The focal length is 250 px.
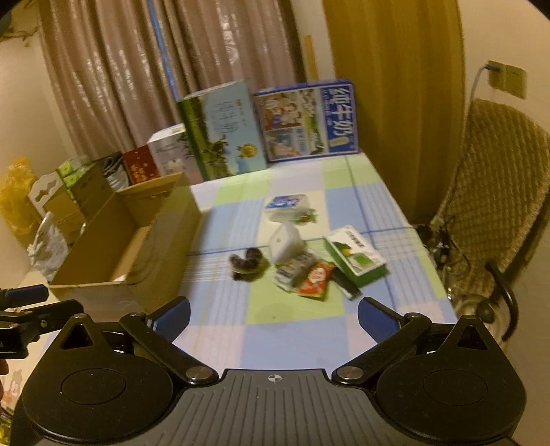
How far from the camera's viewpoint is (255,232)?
0.542 metres

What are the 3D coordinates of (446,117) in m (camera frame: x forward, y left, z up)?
(0.717, -0.638, 0.447)

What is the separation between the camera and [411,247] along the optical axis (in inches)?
16.49

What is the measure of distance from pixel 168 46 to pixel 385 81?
1288mm

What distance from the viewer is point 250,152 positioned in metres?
0.722

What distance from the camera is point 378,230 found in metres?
0.472

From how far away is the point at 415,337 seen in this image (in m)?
0.070

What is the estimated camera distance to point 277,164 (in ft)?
2.513

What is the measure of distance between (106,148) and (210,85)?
98.1cm

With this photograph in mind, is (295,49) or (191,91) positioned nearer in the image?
(295,49)

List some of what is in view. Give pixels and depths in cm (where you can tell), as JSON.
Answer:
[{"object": "open cardboard box", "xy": [158, 247], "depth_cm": 40.8}, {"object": "blue-lidded tub", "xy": [285, 206], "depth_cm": 52.1}, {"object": "green box", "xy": [355, 256], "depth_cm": 39.6}, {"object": "quilted chair", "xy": [494, 192]}]

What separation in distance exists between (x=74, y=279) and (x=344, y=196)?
0.621 metres

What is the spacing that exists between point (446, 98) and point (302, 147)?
0.588 m

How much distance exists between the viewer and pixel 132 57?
119.2cm

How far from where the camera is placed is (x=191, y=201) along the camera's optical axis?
1.917 feet

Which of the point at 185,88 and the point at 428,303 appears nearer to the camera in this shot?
the point at 428,303

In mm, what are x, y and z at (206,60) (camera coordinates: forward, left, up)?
(1260, 410, 1085)

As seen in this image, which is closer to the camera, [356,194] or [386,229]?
[386,229]
